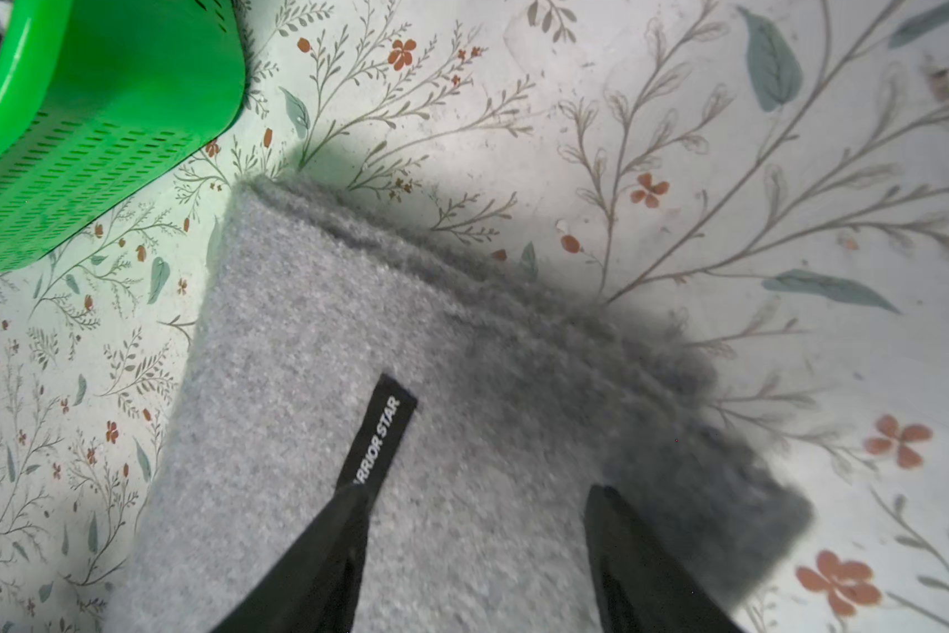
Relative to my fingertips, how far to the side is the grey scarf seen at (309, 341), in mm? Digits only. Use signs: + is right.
-70
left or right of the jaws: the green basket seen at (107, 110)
left
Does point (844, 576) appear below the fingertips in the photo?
yes
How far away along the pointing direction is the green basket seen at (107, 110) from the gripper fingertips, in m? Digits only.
0.118
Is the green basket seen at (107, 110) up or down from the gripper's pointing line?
up
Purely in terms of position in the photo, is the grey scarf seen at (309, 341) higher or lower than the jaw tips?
higher
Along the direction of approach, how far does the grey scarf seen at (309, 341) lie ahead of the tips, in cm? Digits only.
6.1
